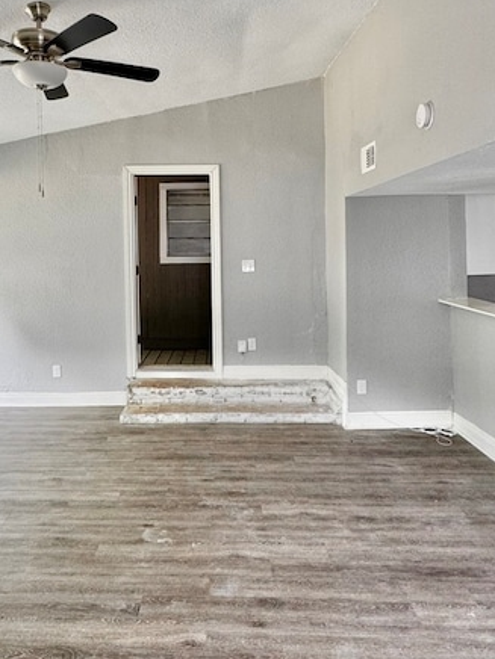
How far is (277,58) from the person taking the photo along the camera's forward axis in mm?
4025

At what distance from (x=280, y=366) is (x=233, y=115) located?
2.52 meters

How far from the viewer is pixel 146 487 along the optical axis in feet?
12.0

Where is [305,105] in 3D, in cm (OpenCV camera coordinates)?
(55, -223, 497)

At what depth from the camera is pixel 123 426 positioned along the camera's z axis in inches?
189

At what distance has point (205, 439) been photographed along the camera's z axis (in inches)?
178

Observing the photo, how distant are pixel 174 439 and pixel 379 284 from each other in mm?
2137

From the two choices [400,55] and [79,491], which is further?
[79,491]

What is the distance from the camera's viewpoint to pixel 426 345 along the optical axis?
4688 mm

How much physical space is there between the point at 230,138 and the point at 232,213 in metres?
0.75

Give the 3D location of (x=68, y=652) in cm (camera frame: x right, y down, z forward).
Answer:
(-71, 124, 224)

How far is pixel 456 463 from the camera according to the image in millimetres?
4105

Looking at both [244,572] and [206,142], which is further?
[206,142]

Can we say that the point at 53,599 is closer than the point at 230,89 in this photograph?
Yes

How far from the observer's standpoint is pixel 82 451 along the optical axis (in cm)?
425

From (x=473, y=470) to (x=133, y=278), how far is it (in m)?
3.32

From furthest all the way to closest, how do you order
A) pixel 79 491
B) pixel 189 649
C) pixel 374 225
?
pixel 374 225, pixel 79 491, pixel 189 649

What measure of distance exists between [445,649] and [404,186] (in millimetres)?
2582

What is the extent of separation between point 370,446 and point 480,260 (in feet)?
5.98

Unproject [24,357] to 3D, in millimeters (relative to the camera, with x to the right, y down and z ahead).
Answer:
(-2262, 242, 5279)

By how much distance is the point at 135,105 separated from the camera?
454 centimetres

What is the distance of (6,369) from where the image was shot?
5294 mm

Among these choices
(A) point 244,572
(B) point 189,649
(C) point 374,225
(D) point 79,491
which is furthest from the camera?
(C) point 374,225
